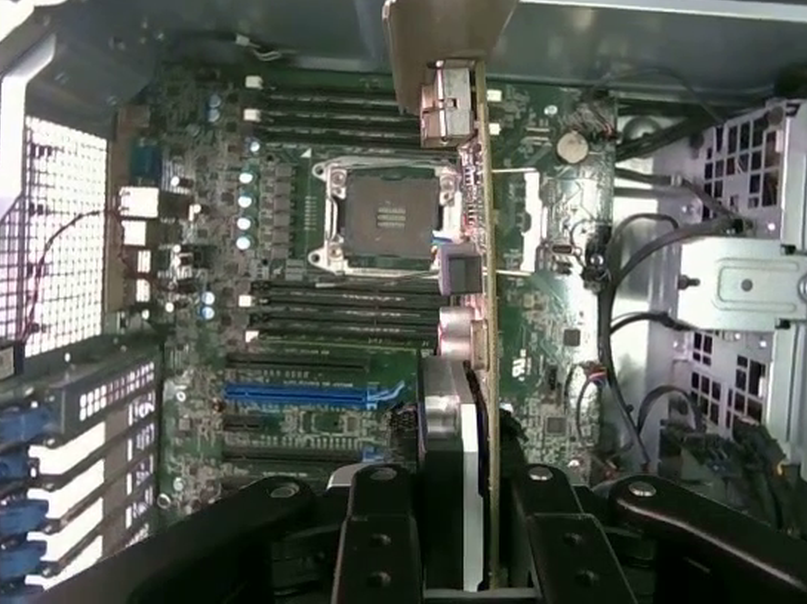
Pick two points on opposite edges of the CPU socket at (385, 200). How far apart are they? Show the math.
Real span: about 7.4 cm
Edge pixels: (382, 276), (388, 159)
Span in pixels = sqrt((388 - 382)^2 + (276 - 159)^2) = 117 px
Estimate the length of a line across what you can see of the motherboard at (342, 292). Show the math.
Real span: about 28.5 cm
Edge pixels: (138, 292), (591, 292)
Span in pixels = 591 - 138 = 453 px
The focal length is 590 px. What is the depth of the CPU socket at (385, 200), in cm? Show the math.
Depth = focal length * real span / span in pixels = 590 * 7.4 / 117 = 37.3 cm
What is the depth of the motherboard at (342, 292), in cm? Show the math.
Depth = focal length * real span / span in pixels = 590 * 28.5 / 453 = 37.1 cm
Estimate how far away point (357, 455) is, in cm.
37.6
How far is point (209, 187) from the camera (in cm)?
36.9
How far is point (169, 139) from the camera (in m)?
0.37
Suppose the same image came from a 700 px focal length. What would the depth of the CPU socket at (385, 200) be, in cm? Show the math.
Depth = focal length * real span / span in pixels = 700 * 7.4 / 117 = 44.3 cm
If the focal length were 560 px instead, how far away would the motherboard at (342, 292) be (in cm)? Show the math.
Depth = focal length * real span / span in pixels = 560 * 28.5 / 453 = 35.2 cm
